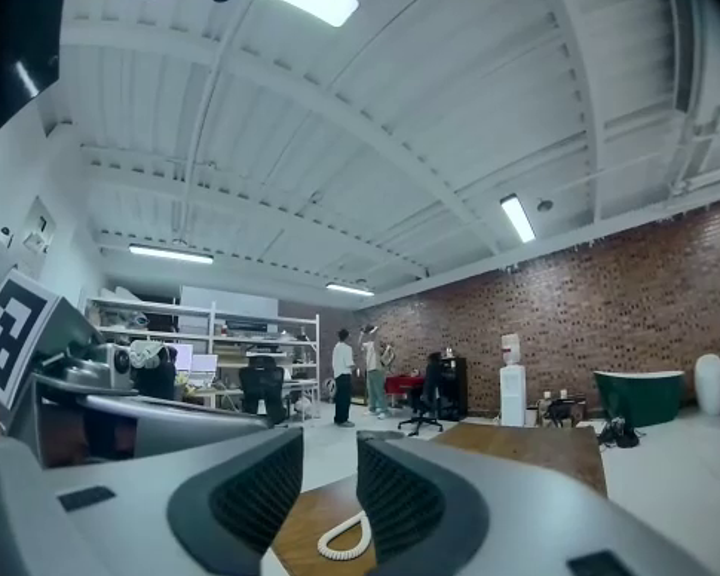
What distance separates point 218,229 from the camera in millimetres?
2764

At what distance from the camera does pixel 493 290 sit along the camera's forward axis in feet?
11.638

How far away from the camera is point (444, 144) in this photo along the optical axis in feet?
6.253

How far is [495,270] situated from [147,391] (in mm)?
4740

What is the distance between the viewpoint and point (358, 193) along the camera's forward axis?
2490mm

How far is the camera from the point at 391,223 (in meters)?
3.084

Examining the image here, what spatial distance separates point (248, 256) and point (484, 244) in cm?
400.8

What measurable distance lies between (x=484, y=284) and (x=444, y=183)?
2.064m

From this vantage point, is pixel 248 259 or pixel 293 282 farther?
pixel 293 282

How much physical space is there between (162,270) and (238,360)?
213.8cm

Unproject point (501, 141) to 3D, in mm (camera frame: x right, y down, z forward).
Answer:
(1342, -1396, 1816)

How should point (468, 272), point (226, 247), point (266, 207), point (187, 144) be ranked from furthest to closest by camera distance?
point (468, 272) → point (226, 247) → point (266, 207) → point (187, 144)

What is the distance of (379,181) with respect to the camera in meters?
2.345

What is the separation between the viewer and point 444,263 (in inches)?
170.27

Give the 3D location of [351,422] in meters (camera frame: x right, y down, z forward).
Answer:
(-0.096, 2.032, 3.023)

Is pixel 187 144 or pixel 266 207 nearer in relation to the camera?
pixel 187 144

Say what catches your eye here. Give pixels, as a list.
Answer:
- cord (346, 539)

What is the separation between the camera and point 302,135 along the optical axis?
5.623 ft
